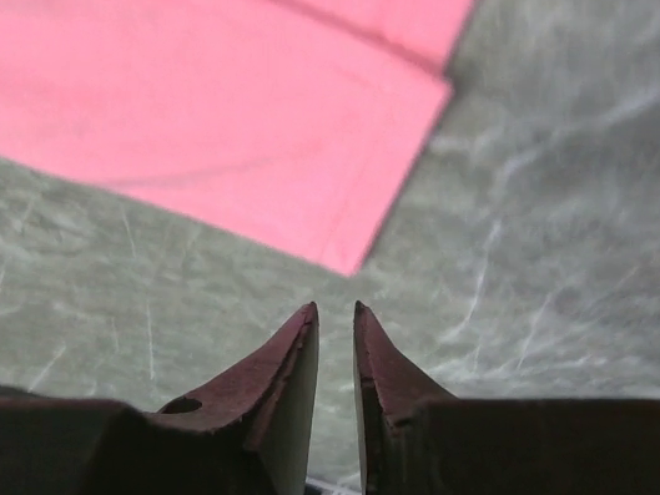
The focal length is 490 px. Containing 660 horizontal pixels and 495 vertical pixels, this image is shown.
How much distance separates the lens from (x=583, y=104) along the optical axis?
0.163 metres

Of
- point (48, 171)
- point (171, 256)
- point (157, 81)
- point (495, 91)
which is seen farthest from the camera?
point (171, 256)

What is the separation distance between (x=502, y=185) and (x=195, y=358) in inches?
8.56

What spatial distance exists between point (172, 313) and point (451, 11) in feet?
0.708

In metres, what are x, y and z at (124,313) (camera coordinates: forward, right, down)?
(0.293, -0.121, 0.039)

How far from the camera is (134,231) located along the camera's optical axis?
0.245 m

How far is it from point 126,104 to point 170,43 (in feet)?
0.115

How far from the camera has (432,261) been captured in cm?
22.2

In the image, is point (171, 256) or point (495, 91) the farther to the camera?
point (171, 256)

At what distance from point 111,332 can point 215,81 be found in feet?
0.639

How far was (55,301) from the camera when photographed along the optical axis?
298mm

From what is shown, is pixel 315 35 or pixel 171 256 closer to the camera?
pixel 315 35

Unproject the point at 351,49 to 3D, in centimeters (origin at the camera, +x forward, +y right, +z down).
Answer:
(16.5, 0.7, -6.7)

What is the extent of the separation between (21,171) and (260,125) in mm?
123

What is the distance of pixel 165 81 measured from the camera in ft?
0.613

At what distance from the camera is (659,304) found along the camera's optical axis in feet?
0.705

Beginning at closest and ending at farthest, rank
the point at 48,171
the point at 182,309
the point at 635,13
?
the point at 635,13 < the point at 48,171 < the point at 182,309

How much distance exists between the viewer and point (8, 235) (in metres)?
0.263

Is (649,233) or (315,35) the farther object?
(649,233)

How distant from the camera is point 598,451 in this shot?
31 mm

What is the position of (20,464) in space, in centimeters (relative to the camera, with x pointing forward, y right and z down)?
(3.2, -2.0, 1.4)

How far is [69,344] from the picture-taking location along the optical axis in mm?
328

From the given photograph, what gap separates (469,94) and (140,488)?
0.162m
